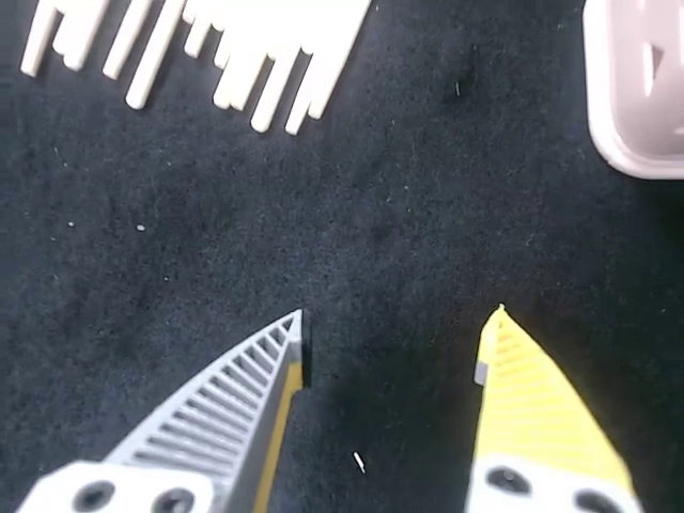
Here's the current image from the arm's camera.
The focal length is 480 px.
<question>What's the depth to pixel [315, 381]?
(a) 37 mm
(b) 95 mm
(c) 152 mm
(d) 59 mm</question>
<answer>c</answer>
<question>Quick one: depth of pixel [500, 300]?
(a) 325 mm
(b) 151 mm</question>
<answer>b</answer>
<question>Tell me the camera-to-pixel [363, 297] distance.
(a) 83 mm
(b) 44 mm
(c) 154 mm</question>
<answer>c</answer>
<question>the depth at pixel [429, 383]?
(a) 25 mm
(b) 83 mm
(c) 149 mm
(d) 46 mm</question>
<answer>c</answer>
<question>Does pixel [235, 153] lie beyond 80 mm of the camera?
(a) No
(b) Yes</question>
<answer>b</answer>
